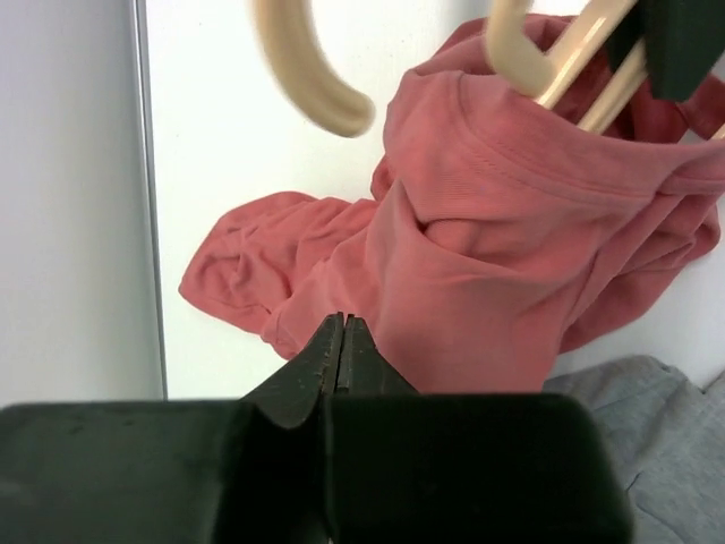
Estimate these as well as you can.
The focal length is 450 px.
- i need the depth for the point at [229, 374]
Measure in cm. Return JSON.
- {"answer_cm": 46.6}
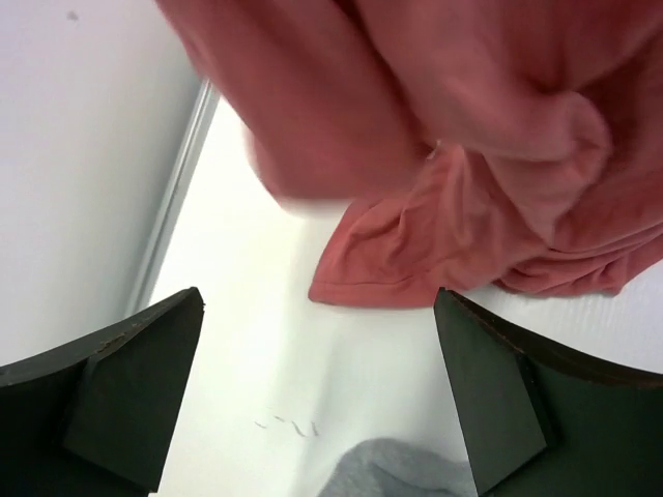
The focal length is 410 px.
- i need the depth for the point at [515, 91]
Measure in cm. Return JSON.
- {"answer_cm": 14.1}
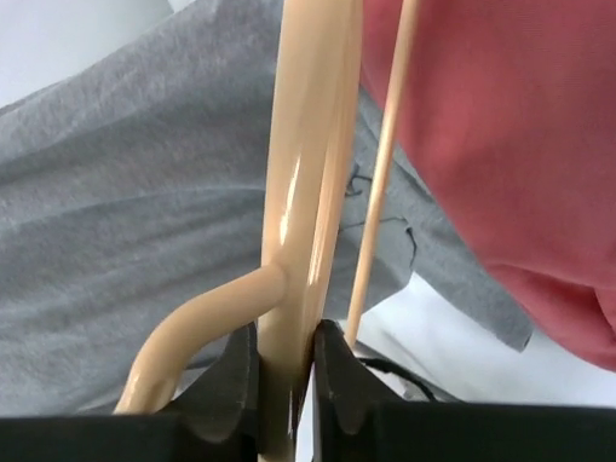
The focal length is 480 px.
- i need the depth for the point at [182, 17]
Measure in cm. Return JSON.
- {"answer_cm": 32.4}
